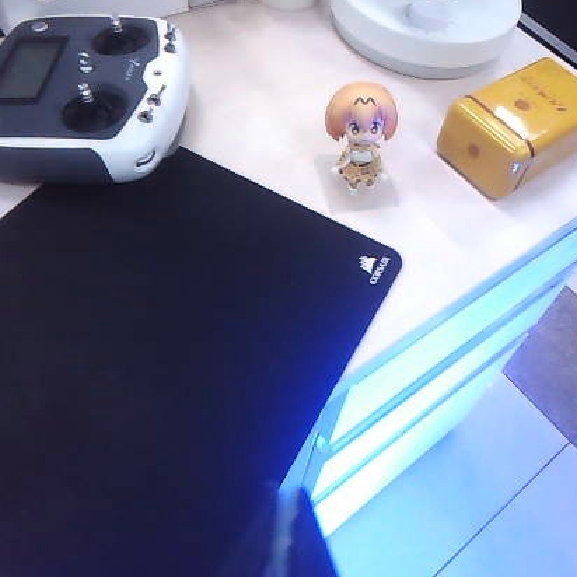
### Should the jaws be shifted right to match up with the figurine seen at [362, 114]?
Yep.

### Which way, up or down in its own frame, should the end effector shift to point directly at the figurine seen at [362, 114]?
Down.

